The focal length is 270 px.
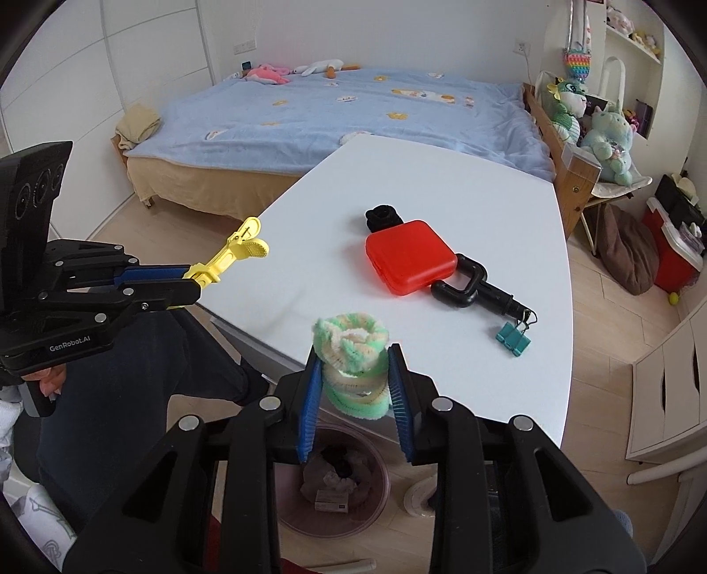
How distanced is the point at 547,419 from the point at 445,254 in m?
0.155

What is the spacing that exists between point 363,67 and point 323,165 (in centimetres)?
143.1

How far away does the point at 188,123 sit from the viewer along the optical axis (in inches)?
34.65

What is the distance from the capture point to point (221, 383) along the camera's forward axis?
1.293ft

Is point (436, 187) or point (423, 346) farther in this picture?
point (436, 187)

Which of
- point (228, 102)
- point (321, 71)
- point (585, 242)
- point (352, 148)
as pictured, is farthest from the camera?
point (321, 71)

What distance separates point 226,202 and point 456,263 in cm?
82.1

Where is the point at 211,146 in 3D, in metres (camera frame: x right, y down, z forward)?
(-0.435, -0.429, 0.670)

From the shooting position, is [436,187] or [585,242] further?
[585,242]

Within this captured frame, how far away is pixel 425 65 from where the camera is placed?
1.075 meters

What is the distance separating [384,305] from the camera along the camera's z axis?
212 millimetres

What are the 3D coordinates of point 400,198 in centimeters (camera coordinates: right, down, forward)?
(5.4, -10.0, 29.7)

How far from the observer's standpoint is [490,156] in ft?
1.381

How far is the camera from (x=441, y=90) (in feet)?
3.115

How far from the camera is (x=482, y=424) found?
7.0 cm

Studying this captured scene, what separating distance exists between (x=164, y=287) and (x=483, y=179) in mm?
377

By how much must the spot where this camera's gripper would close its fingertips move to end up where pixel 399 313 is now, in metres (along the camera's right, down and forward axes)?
(0.034, -0.016, 0.077)

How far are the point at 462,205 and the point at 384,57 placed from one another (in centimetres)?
147.8

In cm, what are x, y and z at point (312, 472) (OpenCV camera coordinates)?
(-8.8, 39.9, 48.0)

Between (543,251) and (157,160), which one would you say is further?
(157,160)

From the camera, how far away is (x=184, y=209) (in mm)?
1202

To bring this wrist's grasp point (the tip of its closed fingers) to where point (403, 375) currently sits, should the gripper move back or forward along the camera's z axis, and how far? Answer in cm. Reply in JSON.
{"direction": "back", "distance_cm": 3.6}

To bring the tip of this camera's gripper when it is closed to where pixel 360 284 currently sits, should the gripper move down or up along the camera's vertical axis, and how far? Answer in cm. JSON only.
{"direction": "up", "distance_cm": 3.8}

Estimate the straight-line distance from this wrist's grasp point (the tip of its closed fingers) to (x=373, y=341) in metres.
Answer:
0.030

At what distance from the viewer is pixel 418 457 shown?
0.214 feet

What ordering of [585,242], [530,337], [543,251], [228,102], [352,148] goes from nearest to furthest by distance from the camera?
[530,337]
[543,251]
[352,148]
[585,242]
[228,102]

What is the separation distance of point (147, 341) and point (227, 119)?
963 mm
